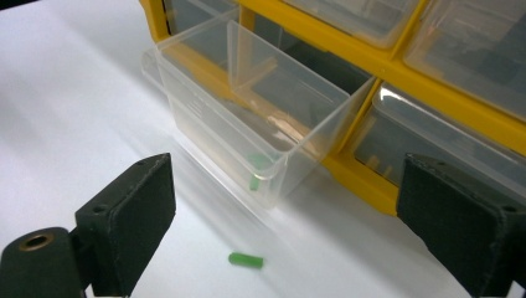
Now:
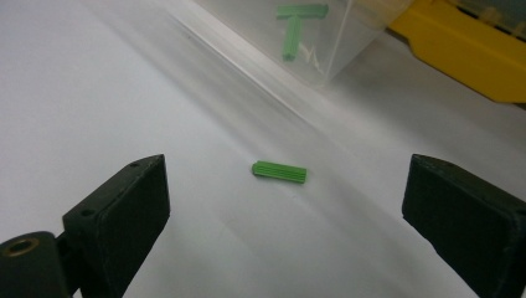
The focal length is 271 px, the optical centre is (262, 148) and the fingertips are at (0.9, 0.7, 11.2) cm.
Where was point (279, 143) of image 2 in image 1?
[247, 239]
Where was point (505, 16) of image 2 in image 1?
[381, 162]
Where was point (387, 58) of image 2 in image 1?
[319, 182]
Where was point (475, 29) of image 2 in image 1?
[363, 172]
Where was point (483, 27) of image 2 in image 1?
[367, 171]
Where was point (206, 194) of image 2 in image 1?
[197, 274]
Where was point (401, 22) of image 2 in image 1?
[324, 162]
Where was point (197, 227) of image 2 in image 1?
out of view
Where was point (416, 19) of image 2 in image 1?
[331, 162]
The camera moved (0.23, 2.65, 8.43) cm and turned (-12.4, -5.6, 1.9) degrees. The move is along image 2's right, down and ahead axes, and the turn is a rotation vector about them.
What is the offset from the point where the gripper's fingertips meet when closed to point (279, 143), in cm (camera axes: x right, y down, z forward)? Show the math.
Same point in image 1: (247, 239)
Lens distortion: small
Without the rotation = (247, 239) rotated by (12.4, 5.6, -1.9) degrees = (276, 177)
Shift in y = 177 - 143 = 34 px
Pixels from centre = 177 - 148 = 29 px
Depth = (focal length * move down - pixels from centre * move ahead) / shift = (271 * 2.65 - 29 * 8.43) / 34 = (718.15 - 244.47) / 34 = 473.68 / 34 = 13.9 cm
Right of the camera = (x - centre x) * depth / focal length = (279 - 262) * 13.9 / 271 = 0.9 cm
Down from the camera = (y - centre y) * depth / focal length = (143 - 148) * 13.9 / 271 = -0.3 cm
Offset = (right, down, depth) - fingertips = (0.9, -0.3, 13.9) - (0.9, 0.7, 11.2) = (0.0, -1.0, 2.7) cm
Between the fingers? no
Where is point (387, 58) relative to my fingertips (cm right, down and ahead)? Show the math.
Same point in image 1: (319, 182)
Lens distortion: small
Without the rotation = (319, 182) rotated by (12.4, 5.6, -1.9) degrees = (347, 121)
Shift in y = 121 - 58 = 63 px
Pixels from centre = 121 - 148 = -27 px
Depth = (focal length * move down - pixels from centre * move ahead) / shift = (271 * 2.65 - (-27) * 8.43) / 63 = (718.15 - (-227.61)) / 63 = 945.76 / 63 = 15.0 cm
Right of the camera = (x - centre x) * depth / focal length = (387 - 262) * 15.0 / 271 = 6.9 cm
Down from the camera = (y - centre y) * depth / focal length = (58 - 148) * 15.0 / 271 = -5.0 cm
Offset = (right, down, depth) - fingertips = (6.9, -5.0, 15.0) - (0.9, 0.7, 11.2) = (6.0, -5.7, 3.8) cm
Between the fingers? no
